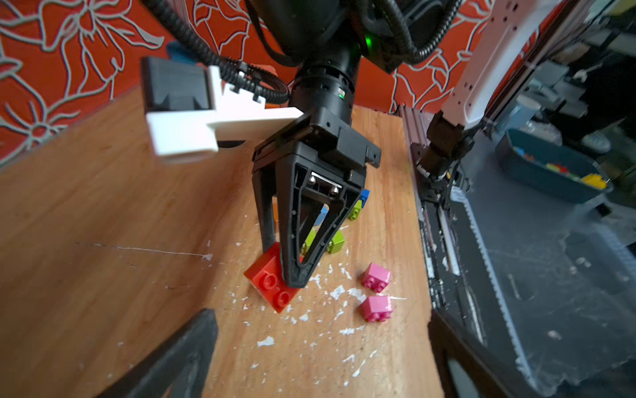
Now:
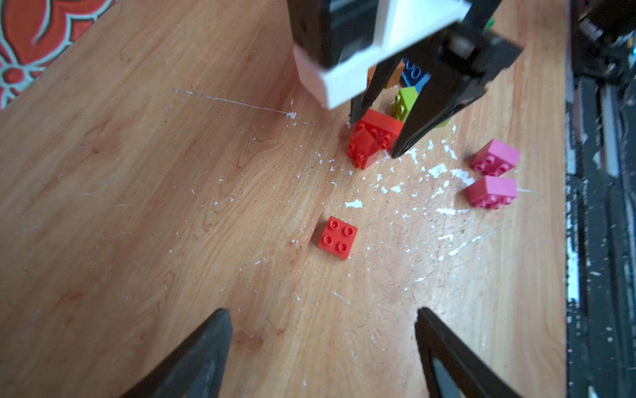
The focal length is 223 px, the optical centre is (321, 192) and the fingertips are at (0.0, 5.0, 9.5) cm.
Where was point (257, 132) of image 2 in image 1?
[170, 279]
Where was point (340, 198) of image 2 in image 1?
[252, 338]
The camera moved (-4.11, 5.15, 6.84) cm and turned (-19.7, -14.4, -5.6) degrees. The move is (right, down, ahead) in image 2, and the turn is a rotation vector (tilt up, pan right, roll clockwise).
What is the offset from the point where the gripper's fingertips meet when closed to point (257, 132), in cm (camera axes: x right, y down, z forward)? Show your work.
Same point in image 1: (170, 279)
Lens distortion: small, but non-square pixels can throw off triangulation
Depth ≈ 28.8 cm
Right of the camera ≈ -8.3 cm
Down from the camera ≈ -7.3 cm
Offset = (right, down, depth) − fingertips = (-8.3, -7.3, 28.8) − (0.0, 5.0, 9.5) = (-8.3, -12.3, 19.3) cm
Between the fingers? no
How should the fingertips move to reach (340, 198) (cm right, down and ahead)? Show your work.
Same point in image 1: (252, 338)
Lens distortion: small, but non-square pixels can throw off triangulation
Depth ≈ 25.8 cm
Right of the camera = (x − centre x) × depth ÷ focal length = (340 − 321) × 25.8 ÷ 223 = 2.2 cm
Down from the camera = (y − centre y) × depth ÷ focal length = (198 − 192) × 25.8 ÷ 223 = 0.7 cm
Offset = (right, down, depth) − fingertips = (2.2, 0.7, 25.8) − (0.0, 5.0, 9.5) = (2.2, -4.3, 16.3) cm
Between the fingers? no
